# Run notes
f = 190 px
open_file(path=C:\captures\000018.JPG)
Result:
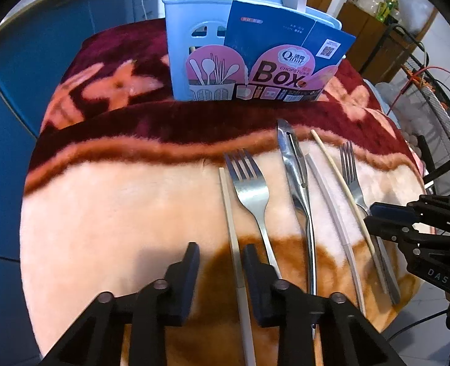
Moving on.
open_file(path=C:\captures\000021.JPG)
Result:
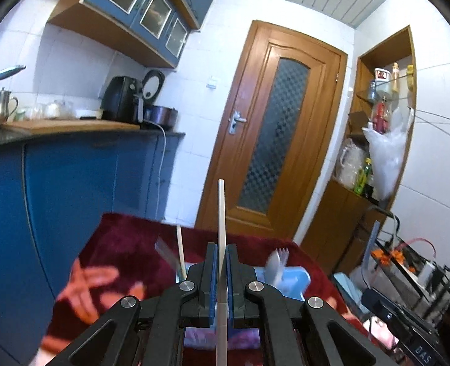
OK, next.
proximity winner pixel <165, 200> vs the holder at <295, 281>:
The holder at <295, 281>
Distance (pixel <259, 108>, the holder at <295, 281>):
130.9 centimeters
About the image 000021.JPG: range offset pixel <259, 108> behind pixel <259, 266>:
92.9 centimeters
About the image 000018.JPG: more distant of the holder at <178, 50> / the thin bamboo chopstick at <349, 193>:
The thin bamboo chopstick
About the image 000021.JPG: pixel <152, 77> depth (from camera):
119.7 centimeters
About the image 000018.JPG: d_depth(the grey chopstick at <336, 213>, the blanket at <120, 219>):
2.2 centimeters
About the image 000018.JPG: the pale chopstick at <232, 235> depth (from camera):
12.7 centimeters
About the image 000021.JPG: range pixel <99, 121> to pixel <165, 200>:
95.9 centimeters
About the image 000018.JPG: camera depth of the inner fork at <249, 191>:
13.7 centimeters
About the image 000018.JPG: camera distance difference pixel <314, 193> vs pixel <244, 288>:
3.8 centimeters
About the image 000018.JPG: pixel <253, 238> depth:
13.0 centimeters
